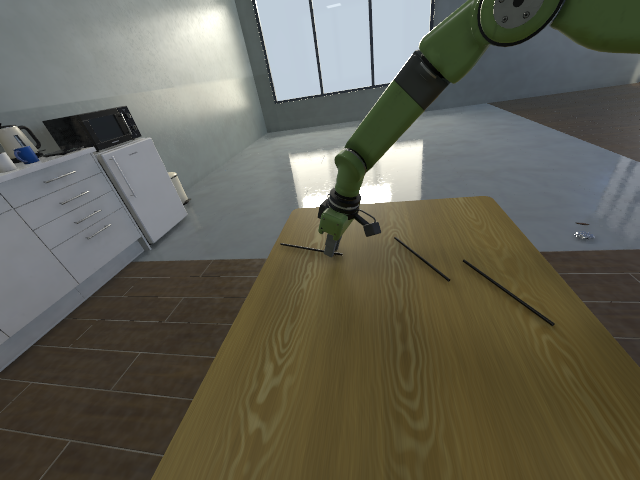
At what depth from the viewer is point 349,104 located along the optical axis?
5915 millimetres

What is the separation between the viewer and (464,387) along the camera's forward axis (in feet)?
1.146

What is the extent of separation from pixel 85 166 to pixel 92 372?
1403mm

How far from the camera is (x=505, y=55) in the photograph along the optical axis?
5025 mm

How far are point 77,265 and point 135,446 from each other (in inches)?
53.68

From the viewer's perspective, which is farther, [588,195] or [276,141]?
[276,141]

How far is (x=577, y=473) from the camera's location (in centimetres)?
26.7

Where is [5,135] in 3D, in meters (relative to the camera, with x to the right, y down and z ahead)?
(-2.042, -0.678, 1.715)

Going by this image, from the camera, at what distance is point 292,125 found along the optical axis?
6365 millimetres

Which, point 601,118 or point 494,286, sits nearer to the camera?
point 494,286

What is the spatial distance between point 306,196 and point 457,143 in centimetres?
229.5

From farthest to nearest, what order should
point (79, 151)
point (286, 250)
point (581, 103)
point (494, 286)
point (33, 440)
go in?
point (581, 103) → point (79, 151) → point (33, 440) → point (286, 250) → point (494, 286)

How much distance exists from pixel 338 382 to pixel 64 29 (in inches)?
141.48

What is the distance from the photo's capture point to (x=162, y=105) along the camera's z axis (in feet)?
10.943

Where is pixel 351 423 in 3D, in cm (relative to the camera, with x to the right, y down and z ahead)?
(4.0, 23.2, 33.5)

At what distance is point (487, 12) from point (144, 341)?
1872mm

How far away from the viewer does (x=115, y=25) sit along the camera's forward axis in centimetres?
276.2

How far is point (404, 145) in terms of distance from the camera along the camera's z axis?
12.744 feet

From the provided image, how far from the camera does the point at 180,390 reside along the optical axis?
121.4cm

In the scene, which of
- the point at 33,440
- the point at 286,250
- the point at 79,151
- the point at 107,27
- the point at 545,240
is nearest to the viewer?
the point at 286,250

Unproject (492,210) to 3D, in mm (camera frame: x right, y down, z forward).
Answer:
(454, -78, 695)

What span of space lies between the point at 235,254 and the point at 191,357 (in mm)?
898

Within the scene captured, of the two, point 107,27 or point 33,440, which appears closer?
point 33,440
